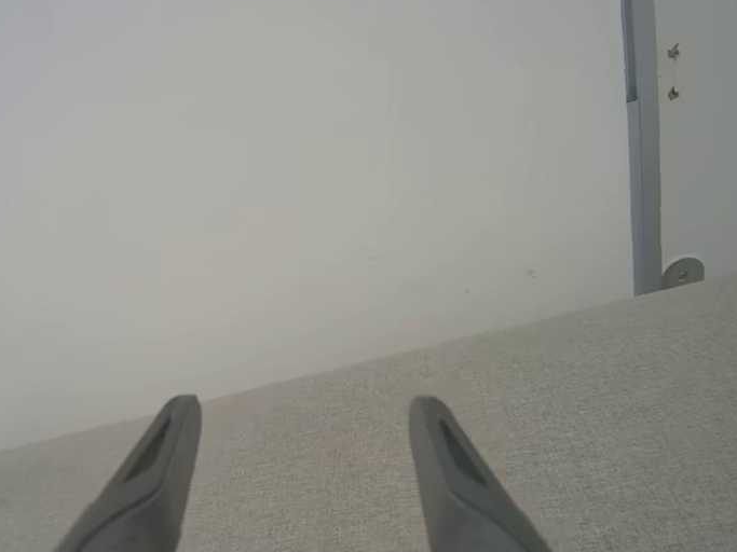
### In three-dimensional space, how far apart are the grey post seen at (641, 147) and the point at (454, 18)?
210 millimetres

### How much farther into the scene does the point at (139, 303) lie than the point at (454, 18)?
72 millimetres

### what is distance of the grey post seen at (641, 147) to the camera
517 millimetres

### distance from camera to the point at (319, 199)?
486 millimetres

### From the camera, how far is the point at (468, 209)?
500 millimetres

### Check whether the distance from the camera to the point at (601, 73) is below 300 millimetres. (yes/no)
no

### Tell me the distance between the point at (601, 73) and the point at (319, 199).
248 millimetres

